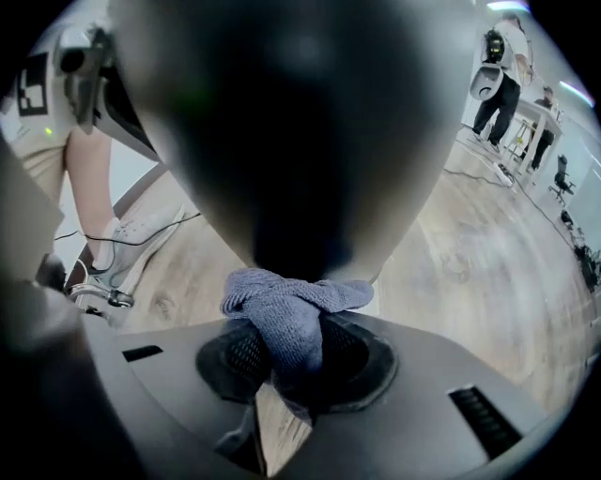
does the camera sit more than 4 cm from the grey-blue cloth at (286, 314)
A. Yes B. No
A
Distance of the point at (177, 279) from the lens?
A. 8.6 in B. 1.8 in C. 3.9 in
A
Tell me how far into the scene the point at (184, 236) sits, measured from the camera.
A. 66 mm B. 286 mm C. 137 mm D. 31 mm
B
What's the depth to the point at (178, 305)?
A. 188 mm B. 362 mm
A
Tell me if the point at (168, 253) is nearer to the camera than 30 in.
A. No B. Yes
B
